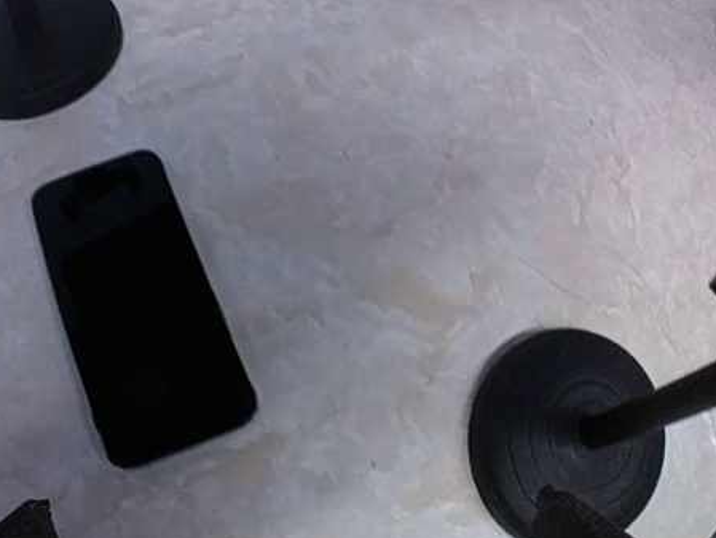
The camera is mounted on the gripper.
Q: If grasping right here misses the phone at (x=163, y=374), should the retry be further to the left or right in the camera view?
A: left
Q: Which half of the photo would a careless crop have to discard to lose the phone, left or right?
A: left
